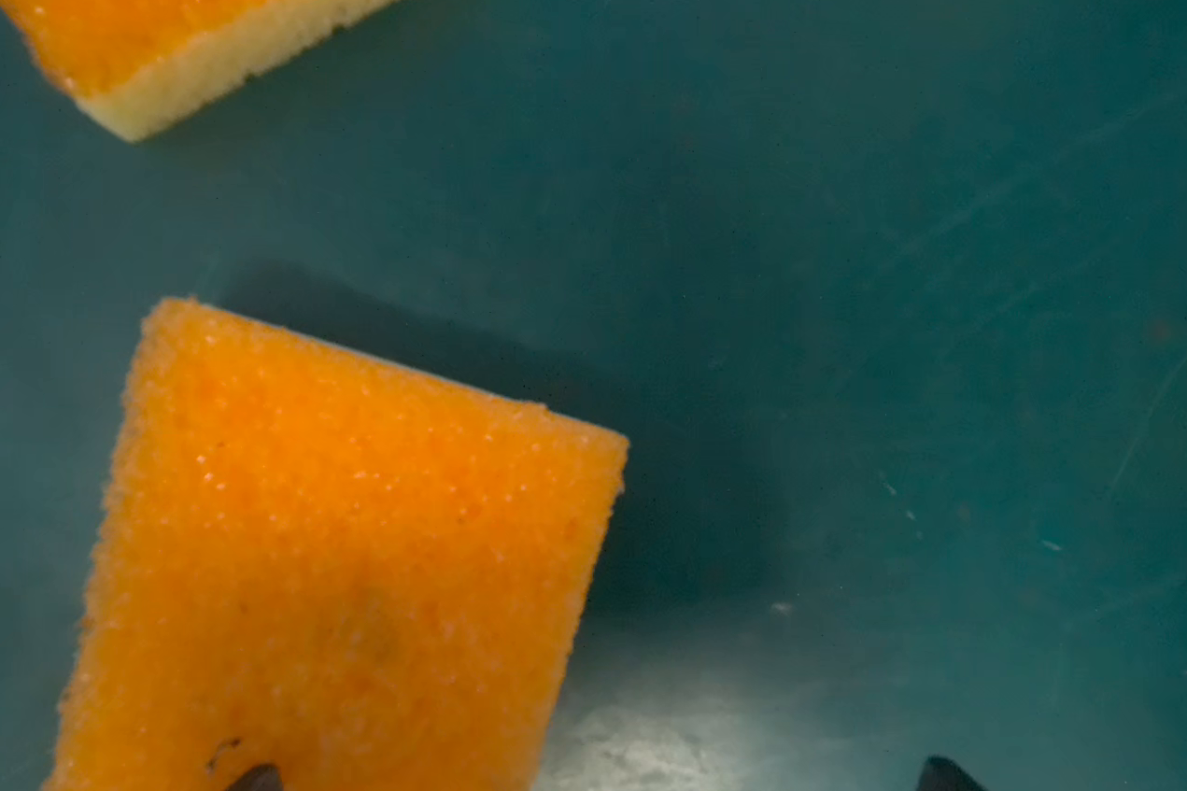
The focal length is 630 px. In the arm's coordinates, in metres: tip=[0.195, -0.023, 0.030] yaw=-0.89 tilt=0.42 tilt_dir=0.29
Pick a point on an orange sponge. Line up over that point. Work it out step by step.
Orange sponge: pixel (352, 531)
Spot straight below the gripper: (571, 699)
Error right in the image ~ -0.034 m
Error up in the image ~ 0.036 m
Image right, in the arm's axes = (cos(yaw), sin(yaw)) = (cos(-0.89), sin(-0.89)) = (0.629, -0.777)
Image up, in the arm's axes = (-sin(yaw), cos(yaw)) = (0.777, 0.629)
Move = error right * image right + error up * image up = -0.034 * (0.629, -0.777) + 0.036 * (0.777, 0.629) = (0.007, 0.049) m
New position = tip + move = (0.195, -0.023) + (0.007, 0.049) = (0.202, 0.026) m
Length of the move = sqrt(0.007**2 + 0.049**2) = 0.049 m
Lined up before moving (within 0.02 m)? 0.049 >= 0.02, so no
